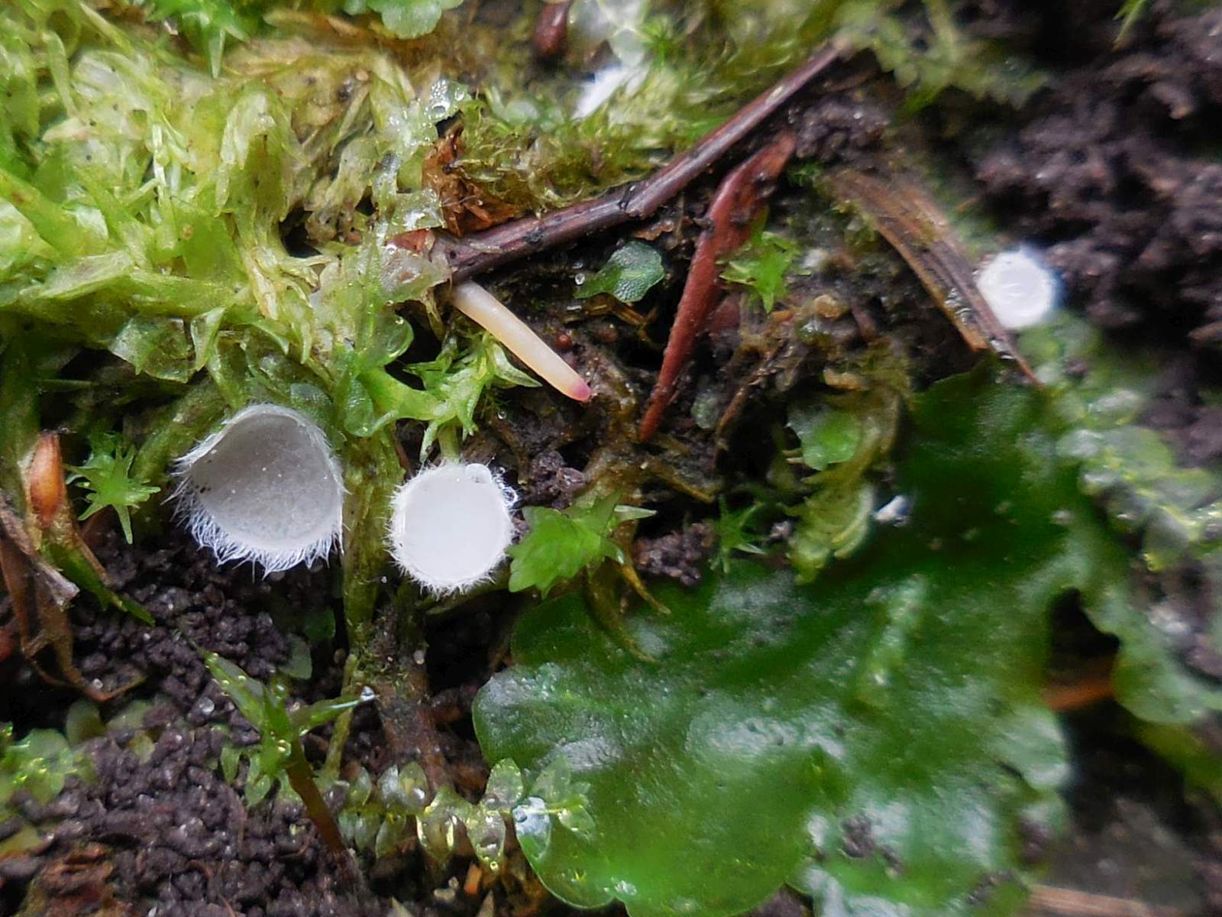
distance the pink tipped stalk seen at (519, 339) to the brown dried stem seen at (621, 196): 0.2 inches
distance the green sprout seen at (279, 740) to the hairy white fungal cup seen at (263, 489): 0.3 inches
distance the small green leaf seen at (562, 544) to the surface at (1112, 513): 0.6 inches
distance the surface at (304, 605) to the surface at (105, 666): 0.2 inches
